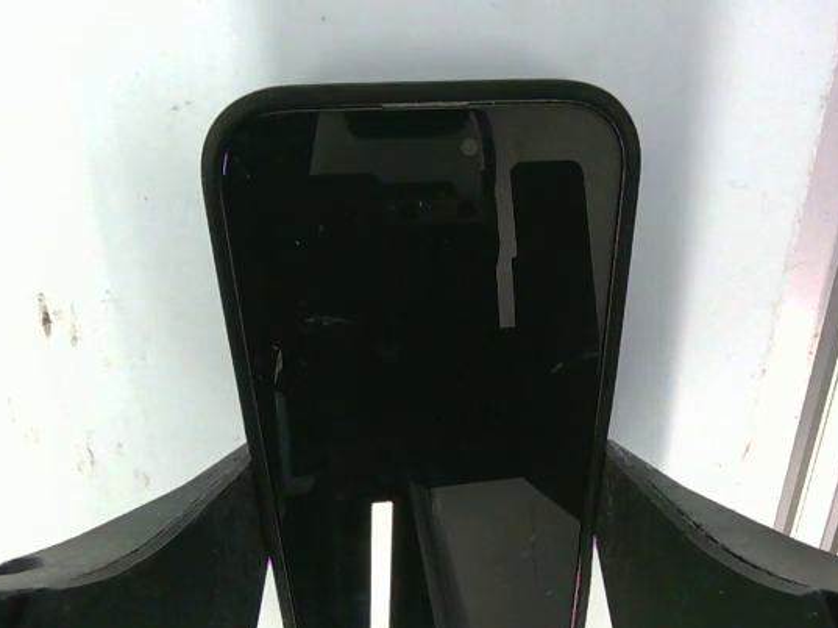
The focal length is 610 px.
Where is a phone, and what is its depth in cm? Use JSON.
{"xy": [420, 238], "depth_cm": 11.0}
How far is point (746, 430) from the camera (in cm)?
15.6
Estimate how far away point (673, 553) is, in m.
0.092
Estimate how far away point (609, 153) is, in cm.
10.9
